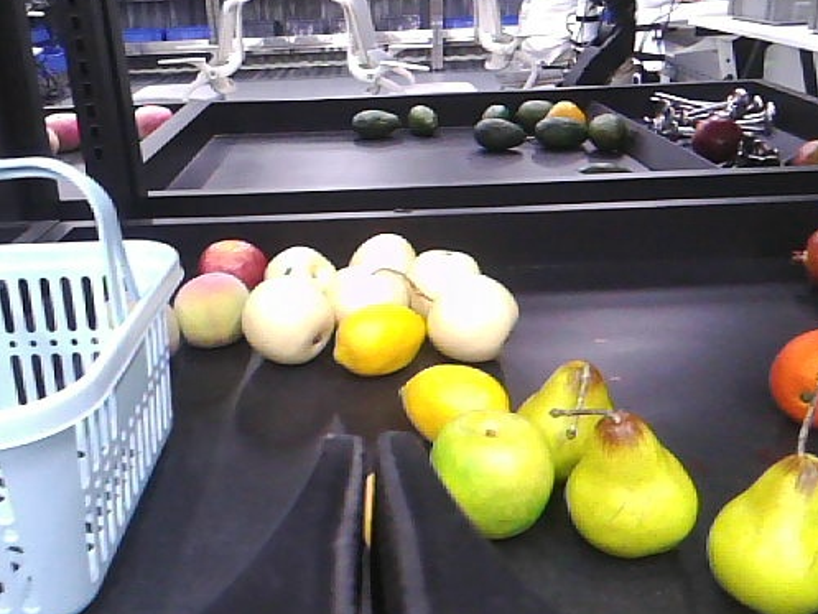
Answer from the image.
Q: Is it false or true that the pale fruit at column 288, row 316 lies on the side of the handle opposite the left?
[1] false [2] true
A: 2
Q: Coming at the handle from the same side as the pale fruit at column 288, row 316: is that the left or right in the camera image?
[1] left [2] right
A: 2
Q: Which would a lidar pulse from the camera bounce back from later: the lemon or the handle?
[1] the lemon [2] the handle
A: 1
